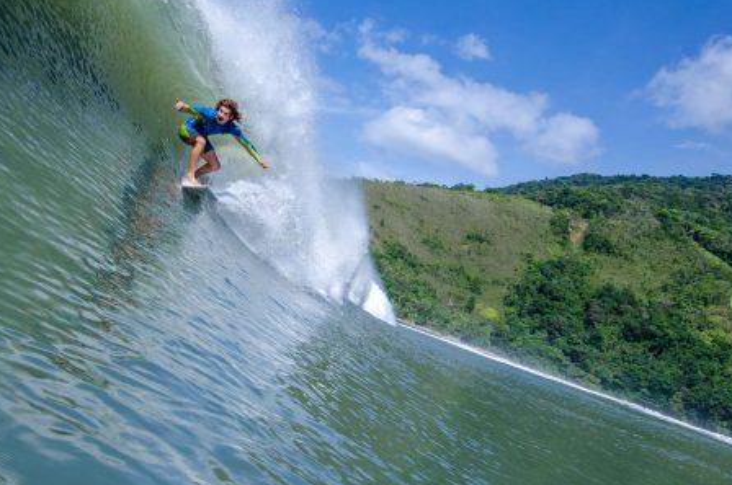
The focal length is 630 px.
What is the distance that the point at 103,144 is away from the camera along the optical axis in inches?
534

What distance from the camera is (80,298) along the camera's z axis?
21.5 feet

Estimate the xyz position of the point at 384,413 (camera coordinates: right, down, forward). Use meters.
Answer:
(0.35, 3.34, 12.48)

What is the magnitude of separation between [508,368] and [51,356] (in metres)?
59.6

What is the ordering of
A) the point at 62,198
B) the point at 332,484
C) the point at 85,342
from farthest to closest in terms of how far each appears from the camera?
the point at 62,198, the point at 332,484, the point at 85,342

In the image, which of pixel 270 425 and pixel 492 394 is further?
pixel 492 394

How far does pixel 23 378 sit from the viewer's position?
4.45m

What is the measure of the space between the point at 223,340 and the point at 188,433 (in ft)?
11.9

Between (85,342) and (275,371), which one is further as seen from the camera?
(275,371)

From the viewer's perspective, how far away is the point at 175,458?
5.07 m

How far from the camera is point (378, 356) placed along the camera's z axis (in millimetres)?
20528

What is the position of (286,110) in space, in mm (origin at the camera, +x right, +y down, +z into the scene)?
(-3425, -5690, 27004)

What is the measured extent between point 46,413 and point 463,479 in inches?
329

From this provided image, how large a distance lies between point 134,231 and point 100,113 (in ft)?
18.7

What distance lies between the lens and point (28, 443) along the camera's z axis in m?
3.83

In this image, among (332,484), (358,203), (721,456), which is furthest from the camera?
(721,456)

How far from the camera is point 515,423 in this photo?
2083cm

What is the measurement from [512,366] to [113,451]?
67.1 meters

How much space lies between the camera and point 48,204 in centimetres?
835

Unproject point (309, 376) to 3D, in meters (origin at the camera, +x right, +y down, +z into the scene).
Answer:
(-1.03, 2.41, 11.41)

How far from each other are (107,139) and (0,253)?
8708 millimetres

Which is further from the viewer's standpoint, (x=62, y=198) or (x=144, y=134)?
(x=144, y=134)

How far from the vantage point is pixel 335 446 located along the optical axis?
8.55 m
